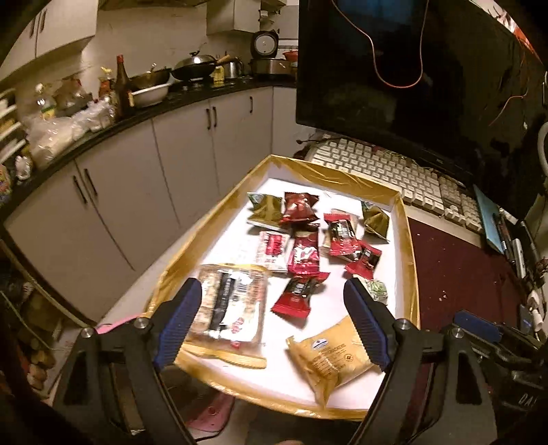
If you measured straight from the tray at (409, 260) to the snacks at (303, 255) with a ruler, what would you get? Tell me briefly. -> Close to 0.125 m.
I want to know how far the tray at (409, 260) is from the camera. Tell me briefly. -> About 0.201 m from the camera.
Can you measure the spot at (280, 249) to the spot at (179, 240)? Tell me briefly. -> Estimated: 1.085 m.
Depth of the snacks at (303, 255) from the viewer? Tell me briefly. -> 0.225 m or so.
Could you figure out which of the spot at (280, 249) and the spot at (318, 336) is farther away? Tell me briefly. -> Farther: the spot at (280, 249)
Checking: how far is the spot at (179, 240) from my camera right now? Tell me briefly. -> Roughly 1.158 m.
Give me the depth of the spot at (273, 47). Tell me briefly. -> 1.318 m or so.
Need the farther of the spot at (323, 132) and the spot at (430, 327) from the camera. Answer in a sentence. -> The more distant is the spot at (323, 132).
